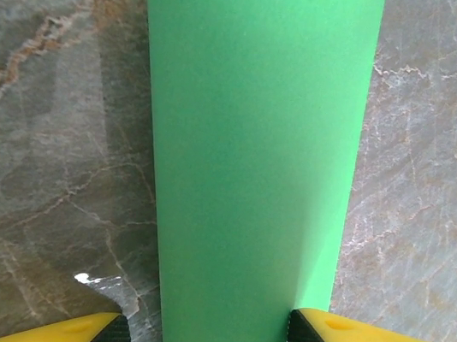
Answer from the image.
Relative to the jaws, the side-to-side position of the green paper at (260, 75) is 0.4 inches right.
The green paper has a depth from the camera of 2.7 inches.
